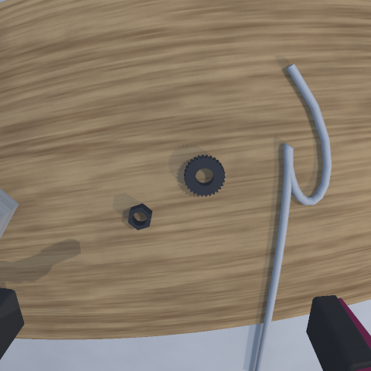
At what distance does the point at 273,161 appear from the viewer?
23.4 cm

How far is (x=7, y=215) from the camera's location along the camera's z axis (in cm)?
23.4

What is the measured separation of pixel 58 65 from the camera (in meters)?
0.215

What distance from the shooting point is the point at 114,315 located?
275 millimetres

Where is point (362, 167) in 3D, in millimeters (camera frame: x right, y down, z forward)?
(137, -14, 234)

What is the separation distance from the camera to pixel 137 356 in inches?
11.54

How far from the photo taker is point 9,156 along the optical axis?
23.4 centimetres

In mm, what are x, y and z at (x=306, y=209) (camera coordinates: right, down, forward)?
(93, 19, 244)

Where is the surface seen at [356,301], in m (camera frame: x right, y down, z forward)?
(0.160, 0.110, 0.271)

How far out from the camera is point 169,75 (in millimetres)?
218

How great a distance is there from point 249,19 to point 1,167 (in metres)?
0.216

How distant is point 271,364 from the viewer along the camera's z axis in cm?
29.7

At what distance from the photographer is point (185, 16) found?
0.674ft

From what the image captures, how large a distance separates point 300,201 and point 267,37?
0.121 metres
